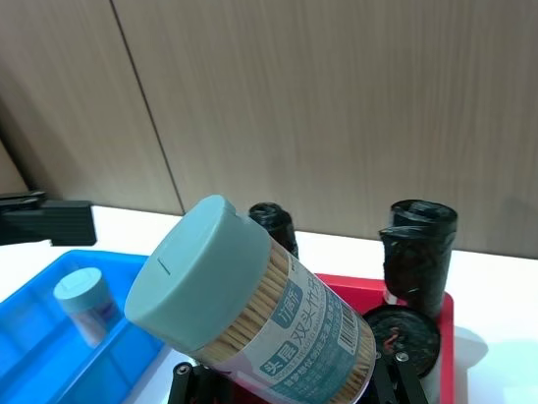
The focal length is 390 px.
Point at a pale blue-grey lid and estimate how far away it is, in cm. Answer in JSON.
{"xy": [198, 279], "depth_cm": 9.7}
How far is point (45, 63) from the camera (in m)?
0.61
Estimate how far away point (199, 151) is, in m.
0.57
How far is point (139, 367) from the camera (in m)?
0.39
